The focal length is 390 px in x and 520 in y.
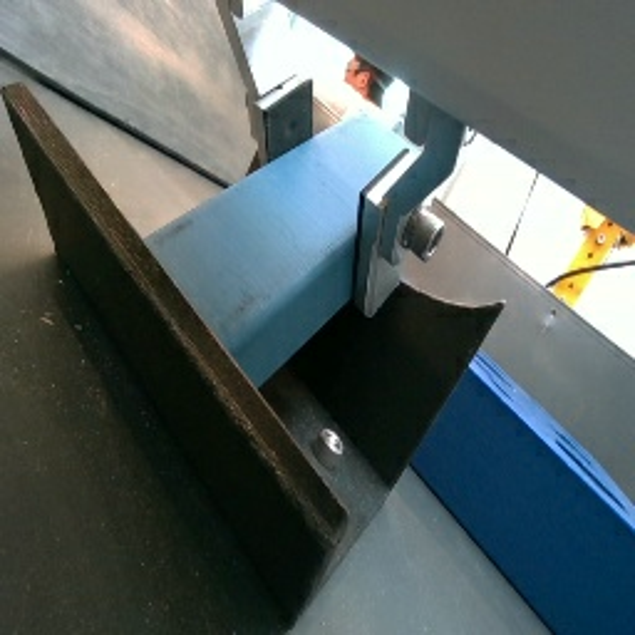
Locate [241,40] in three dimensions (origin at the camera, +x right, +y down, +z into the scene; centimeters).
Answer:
(-2.1, -6.4, 11.8)

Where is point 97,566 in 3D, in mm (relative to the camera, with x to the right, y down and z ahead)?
(-39, 34, 71)

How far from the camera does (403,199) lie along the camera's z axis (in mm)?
106

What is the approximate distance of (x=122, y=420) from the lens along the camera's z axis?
9.9cm

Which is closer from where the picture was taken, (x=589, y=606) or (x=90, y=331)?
(x=90, y=331)

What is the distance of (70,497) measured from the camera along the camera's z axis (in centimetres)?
7.6

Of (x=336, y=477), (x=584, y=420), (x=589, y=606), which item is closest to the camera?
(x=336, y=477)

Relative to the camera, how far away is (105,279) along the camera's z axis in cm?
9.2

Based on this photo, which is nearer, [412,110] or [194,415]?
[194,415]

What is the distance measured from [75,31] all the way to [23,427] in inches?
11.48

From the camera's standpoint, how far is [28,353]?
0.311 ft

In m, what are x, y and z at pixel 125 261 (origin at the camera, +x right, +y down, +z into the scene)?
(-0.037, -0.008, 0.077)

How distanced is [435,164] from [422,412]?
7.4cm

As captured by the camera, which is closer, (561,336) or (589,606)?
(589,606)

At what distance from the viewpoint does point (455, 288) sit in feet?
1.815

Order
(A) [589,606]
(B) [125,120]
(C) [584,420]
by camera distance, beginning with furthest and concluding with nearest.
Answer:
1. (C) [584,420]
2. (B) [125,120]
3. (A) [589,606]

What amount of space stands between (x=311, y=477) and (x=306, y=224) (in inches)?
2.66

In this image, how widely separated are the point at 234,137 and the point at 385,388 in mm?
370

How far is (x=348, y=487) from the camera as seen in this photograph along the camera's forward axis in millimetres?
132

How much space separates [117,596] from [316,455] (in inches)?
2.85

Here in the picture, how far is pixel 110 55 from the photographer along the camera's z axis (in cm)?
30.8

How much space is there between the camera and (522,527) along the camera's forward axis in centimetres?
17.8
